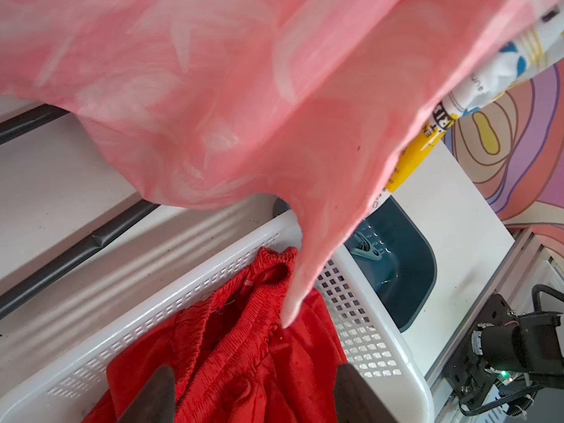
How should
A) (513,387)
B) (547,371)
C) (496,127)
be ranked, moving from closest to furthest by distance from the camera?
(547,371) < (513,387) < (496,127)

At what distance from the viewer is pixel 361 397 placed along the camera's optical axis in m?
0.082

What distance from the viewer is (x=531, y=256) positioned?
673mm

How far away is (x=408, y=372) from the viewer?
348 mm

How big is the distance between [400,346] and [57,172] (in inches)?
17.56

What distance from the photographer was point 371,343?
0.369 m

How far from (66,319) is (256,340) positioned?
0.207 m

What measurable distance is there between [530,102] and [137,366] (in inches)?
29.44

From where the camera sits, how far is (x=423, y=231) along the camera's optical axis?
0.574 m

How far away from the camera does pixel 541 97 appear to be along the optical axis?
59.1cm

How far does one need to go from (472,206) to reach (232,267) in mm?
549

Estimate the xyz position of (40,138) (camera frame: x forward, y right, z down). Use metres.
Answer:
(0.355, -0.303, -0.086)

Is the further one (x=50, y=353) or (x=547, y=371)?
(x=547, y=371)

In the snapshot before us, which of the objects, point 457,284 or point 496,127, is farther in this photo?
point 496,127

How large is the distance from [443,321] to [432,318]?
0.024m

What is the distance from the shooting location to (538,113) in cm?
60.3

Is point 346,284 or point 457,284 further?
point 457,284

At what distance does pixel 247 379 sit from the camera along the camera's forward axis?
271 mm

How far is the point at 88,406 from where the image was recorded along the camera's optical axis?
28.4 cm

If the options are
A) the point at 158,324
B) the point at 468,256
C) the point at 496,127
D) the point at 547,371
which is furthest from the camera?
the point at 496,127

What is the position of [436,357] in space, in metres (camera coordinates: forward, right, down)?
(0.494, 0.235, 0.211)

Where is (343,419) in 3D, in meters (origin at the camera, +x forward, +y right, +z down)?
(0.093, 0.018, 0.058)

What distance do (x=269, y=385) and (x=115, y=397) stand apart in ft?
0.461
